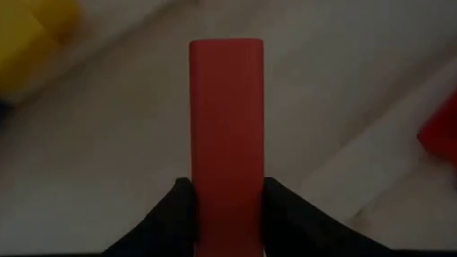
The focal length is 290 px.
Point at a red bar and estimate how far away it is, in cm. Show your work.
Location: (225, 60)
Opposite edges: (192, 153), (263, 153)
Size in pixels = 263 − 192 = 71 px
True size ≈ 2.2 cm
Distance from the camera = focal length × true size ÷ size in pixels = 290 × 2.2 ÷ 71 = 9.0 cm
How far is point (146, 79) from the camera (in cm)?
17.1
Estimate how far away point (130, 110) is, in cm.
17.1
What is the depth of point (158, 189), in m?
0.180
